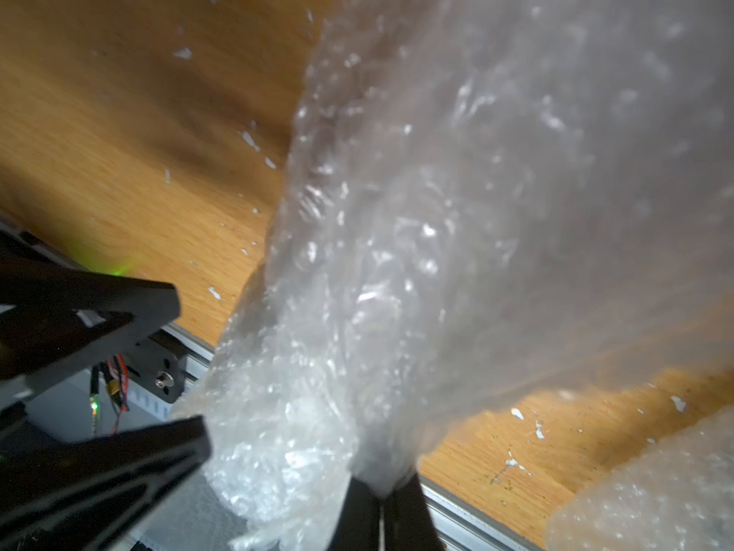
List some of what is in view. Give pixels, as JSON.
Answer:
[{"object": "bubble wrap", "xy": [358, 287]}]

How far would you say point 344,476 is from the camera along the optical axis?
0.098 metres

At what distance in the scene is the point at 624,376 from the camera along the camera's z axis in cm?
15.1

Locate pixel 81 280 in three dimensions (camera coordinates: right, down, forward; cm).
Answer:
(-9.8, 0.2, 10.8)

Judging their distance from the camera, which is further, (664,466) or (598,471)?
(598,471)

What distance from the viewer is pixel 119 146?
19.1 cm

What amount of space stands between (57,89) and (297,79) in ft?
0.532

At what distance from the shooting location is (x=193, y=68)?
155 mm

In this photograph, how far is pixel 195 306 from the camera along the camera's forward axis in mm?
233

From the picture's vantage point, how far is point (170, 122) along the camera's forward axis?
17.2 cm

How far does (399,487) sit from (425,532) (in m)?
0.012

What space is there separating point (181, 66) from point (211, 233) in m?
0.083

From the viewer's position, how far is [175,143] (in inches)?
6.96

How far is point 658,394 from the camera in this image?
149 millimetres

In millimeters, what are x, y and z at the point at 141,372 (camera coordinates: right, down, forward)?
(-197, 79, 274)

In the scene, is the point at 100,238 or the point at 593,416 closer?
the point at 593,416

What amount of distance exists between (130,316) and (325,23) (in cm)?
13.5

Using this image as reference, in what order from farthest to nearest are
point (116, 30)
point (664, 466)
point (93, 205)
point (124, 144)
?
point (93, 205) > point (124, 144) > point (116, 30) > point (664, 466)
